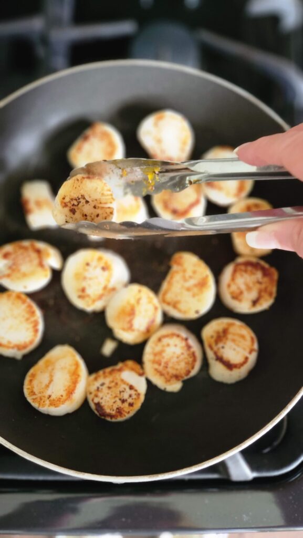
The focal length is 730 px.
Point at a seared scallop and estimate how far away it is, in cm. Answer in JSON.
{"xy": [171, 357], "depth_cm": 45.0}
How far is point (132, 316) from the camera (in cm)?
45.5
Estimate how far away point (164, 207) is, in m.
0.477
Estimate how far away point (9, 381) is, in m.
0.449
